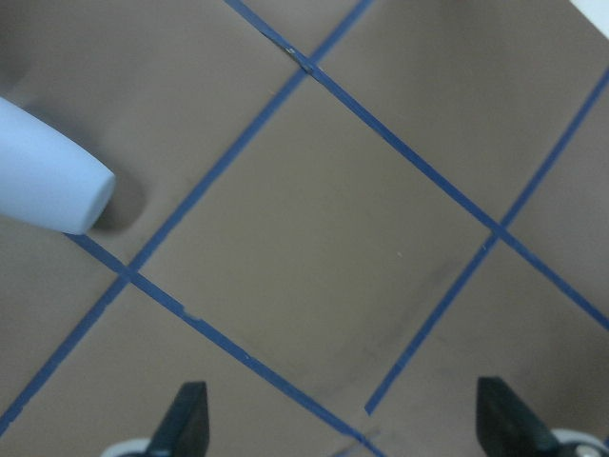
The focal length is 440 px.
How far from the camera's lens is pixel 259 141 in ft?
1.28

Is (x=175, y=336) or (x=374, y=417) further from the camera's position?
(x=374, y=417)

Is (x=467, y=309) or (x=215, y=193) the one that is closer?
(x=215, y=193)

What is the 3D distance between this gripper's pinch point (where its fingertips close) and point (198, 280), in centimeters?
24.2

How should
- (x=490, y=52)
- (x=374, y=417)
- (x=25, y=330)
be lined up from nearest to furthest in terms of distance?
(x=25, y=330), (x=374, y=417), (x=490, y=52)

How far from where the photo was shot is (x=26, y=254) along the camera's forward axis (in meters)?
0.35

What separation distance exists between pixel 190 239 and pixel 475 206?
0.880 feet

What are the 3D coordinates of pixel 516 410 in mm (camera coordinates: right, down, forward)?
(57, 49, 120)

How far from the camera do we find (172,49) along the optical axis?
0.38 metres

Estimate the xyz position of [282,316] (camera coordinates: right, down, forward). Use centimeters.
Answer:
(-2.1, 7.6, 39.1)

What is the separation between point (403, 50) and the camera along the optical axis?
41.5 centimetres

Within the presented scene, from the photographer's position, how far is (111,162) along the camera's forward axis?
0.37 meters

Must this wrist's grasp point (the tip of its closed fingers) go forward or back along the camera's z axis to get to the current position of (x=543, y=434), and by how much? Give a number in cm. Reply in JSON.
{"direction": "back", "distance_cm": 5.0}

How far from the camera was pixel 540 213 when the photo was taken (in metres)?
0.44

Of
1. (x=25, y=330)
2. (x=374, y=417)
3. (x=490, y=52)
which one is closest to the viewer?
(x=25, y=330)

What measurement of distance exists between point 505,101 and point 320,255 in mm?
240

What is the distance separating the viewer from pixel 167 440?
11.1 centimetres

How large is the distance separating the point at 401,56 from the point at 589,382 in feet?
1.23

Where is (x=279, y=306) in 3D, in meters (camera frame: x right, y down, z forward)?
(-0.023, 0.067, 0.391)

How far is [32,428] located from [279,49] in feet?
1.24

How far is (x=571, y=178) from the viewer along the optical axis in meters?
0.45

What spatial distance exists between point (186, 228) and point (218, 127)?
9.1 cm

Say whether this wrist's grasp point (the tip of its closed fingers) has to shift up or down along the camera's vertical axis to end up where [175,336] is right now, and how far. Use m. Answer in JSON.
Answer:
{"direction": "down", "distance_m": 0.032}

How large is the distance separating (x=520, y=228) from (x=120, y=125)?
0.38m

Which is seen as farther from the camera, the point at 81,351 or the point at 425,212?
the point at 425,212

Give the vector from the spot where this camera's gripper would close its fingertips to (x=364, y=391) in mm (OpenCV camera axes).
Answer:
(42, 90, 243)

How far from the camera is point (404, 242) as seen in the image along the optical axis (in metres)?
0.41
